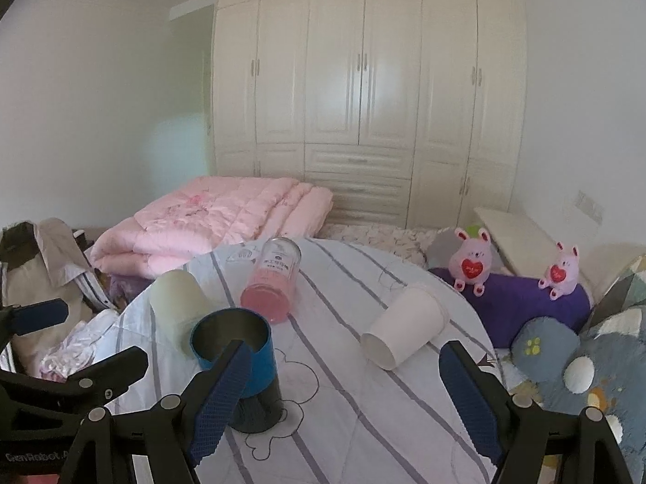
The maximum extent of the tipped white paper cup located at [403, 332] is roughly 102 mm.
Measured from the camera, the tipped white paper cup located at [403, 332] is 291 mm away.
